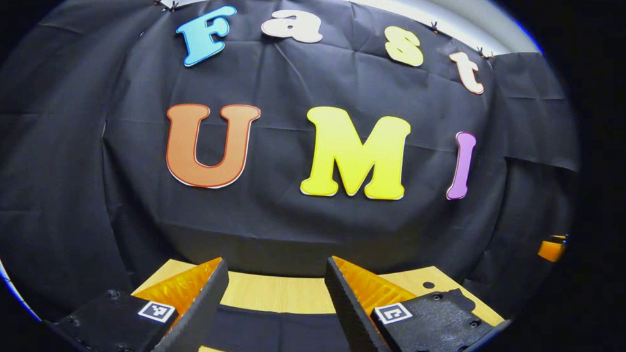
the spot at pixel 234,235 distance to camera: 55.7 cm
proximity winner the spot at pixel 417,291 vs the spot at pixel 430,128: the spot at pixel 417,291
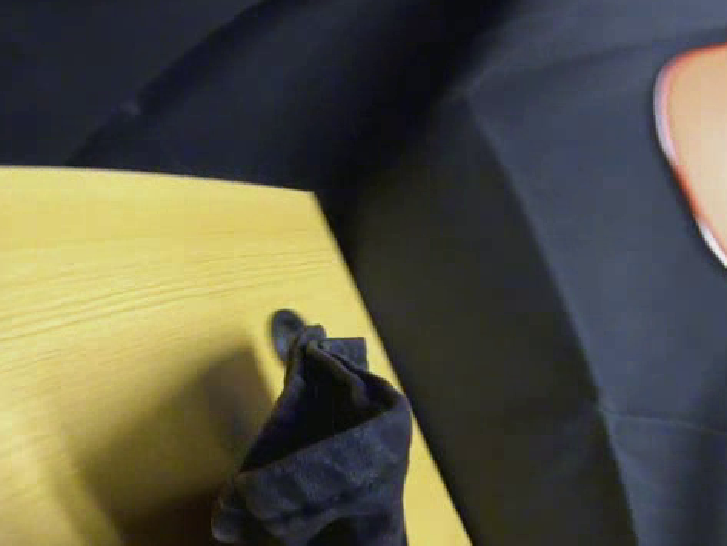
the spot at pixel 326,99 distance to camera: 47.3 cm
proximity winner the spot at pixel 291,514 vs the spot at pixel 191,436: the spot at pixel 291,514
